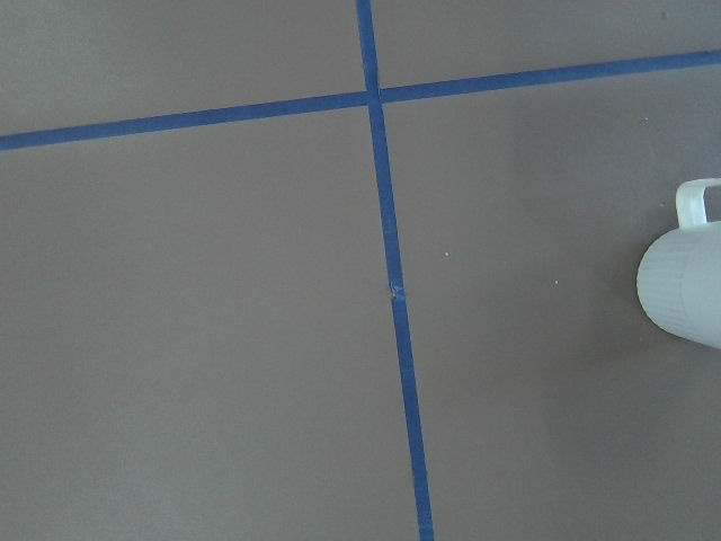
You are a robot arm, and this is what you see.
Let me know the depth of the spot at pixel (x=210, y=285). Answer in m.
About 0.364 metres.

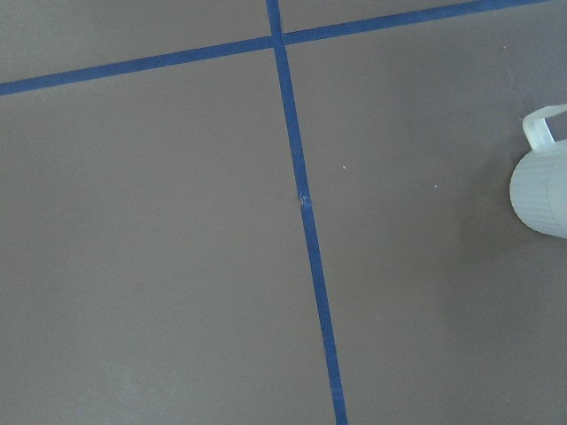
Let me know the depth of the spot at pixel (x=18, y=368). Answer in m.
About 0.356 metres.

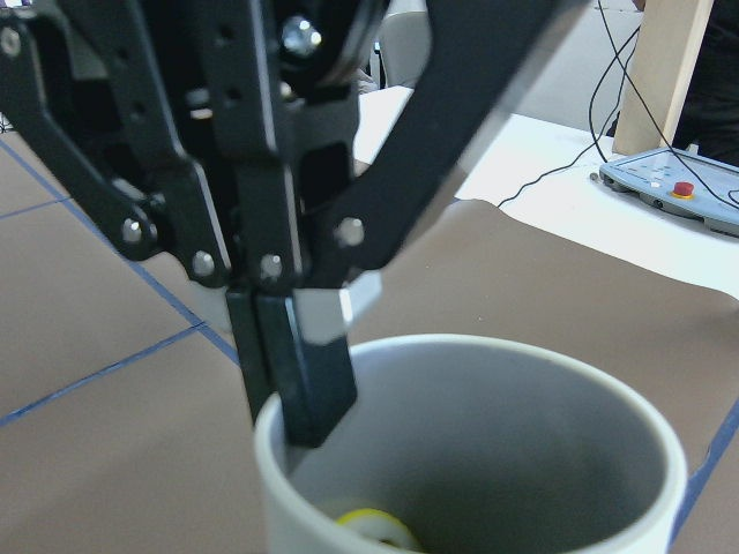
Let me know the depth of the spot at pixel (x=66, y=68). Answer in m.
About 0.121 metres.

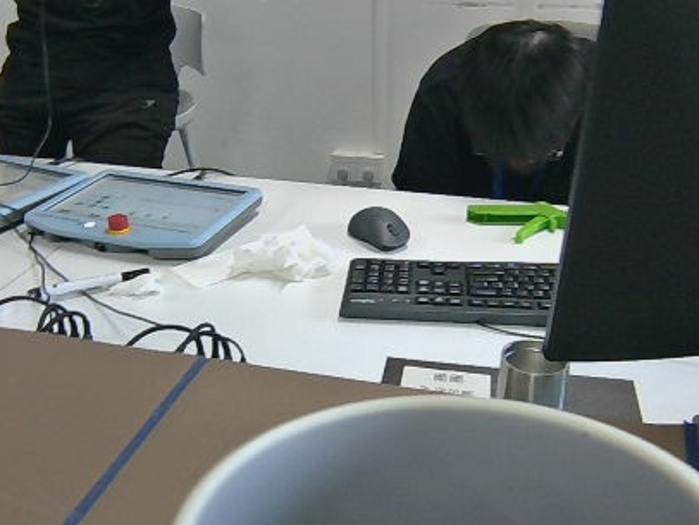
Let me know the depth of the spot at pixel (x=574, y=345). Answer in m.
About 0.617 metres.

